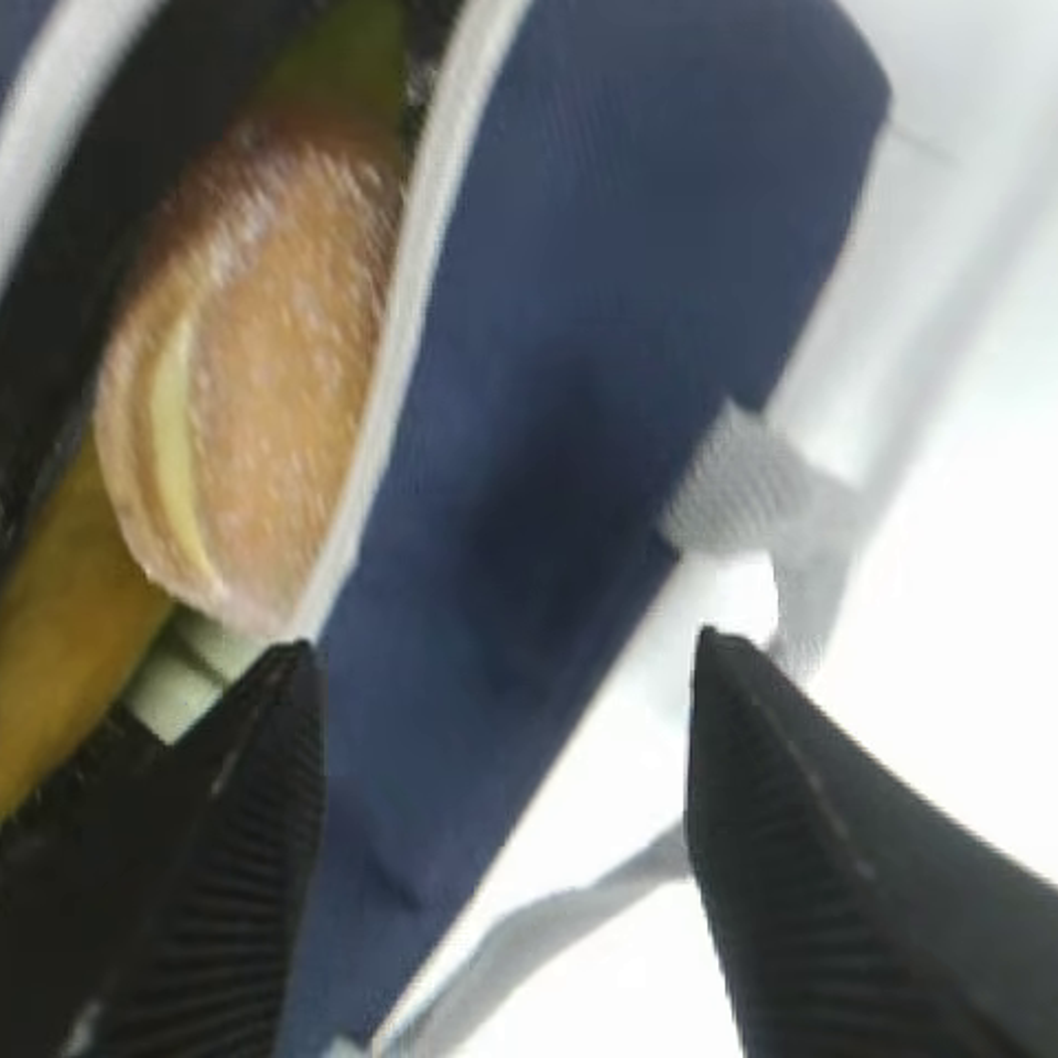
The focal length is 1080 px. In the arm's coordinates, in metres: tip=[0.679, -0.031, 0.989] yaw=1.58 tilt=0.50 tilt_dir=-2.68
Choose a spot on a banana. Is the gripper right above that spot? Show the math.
Banana: pixel (45, 664)
Spot straight below the gripper: (645, 584)
Offset right in the image ≈ -0.124 m
Offset up in the image ≈ -0.011 m
Image right, in the arm's axes = (cos(yaw), sin(yaw)) = (cos(1.58), sin(1.58)) = (-0.009, 1.000)
Image up, in the arm's axes = (-sin(yaw), cos(yaw)) = (-1.000, -0.009)
Move = offset right × image right + offset up × image up = -0.124 × (-0.009, 1.000) + (-0.011) × (-1.000, -0.009) = (0.012, -0.124) m
New position = tip + move = (0.679, -0.031) + (0.012, -0.124) = (0.691, -0.155) m
Length of the move = √(0.012² + (-0.124)²) = 0.125 m
Lined up (within 0.02 m)? 0.125 ≥ 0.02, so no
